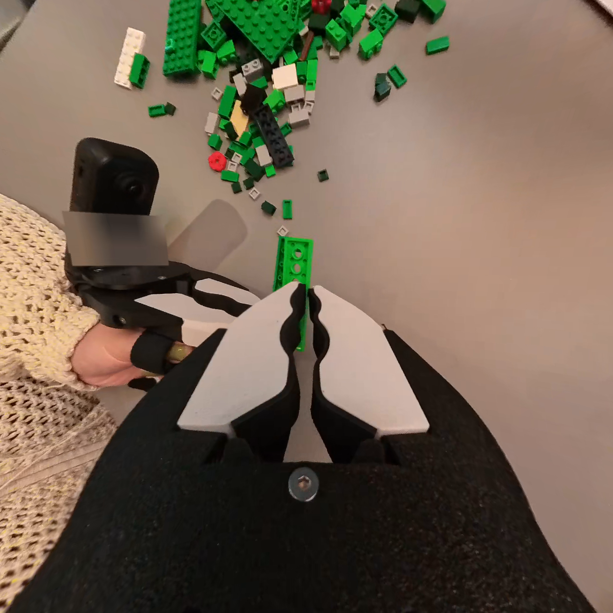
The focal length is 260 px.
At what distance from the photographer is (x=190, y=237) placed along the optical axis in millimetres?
246

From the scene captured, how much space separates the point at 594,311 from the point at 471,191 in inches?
5.27

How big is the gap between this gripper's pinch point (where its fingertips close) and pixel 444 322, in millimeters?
142

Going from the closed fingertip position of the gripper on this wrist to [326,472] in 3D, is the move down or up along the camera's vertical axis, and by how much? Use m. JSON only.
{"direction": "down", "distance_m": 0.043}

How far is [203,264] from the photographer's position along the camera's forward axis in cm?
24.7

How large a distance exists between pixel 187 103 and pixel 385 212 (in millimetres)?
205

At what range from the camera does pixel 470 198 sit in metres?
0.208

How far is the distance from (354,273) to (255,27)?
21.0cm

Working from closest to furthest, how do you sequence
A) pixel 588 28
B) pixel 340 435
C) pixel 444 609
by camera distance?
pixel 444 609, pixel 340 435, pixel 588 28

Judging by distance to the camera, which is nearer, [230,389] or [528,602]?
[528,602]

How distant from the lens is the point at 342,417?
2.61 inches

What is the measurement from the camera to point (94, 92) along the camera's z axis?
24.7 centimetres

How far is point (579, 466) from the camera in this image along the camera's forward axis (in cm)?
21.3

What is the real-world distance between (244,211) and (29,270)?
17.9 centimetres

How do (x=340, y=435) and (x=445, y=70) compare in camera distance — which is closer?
(x=340, y=435)

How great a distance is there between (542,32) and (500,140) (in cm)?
7.8

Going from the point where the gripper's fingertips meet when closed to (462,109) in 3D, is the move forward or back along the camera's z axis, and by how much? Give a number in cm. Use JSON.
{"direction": "forward", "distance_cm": 6.0}

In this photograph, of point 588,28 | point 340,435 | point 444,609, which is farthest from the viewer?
point 588,28

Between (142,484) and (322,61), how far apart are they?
0.295 metres

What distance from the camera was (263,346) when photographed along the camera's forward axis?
8.7 cm

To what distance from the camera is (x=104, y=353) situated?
182 millimetres

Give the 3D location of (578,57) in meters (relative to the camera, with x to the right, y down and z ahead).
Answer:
(0.200, -0.183, 0.189)

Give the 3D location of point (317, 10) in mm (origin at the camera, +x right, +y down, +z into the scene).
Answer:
(9, -237, 206)

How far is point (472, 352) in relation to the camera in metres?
0.218

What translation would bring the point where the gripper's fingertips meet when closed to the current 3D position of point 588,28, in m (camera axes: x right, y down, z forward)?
(0.204, -0.192, 0.043)

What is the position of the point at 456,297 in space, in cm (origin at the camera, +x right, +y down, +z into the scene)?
(12.6, -0.8, 21.6)

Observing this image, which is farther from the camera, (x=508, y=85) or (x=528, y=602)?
(x=508, y=85)
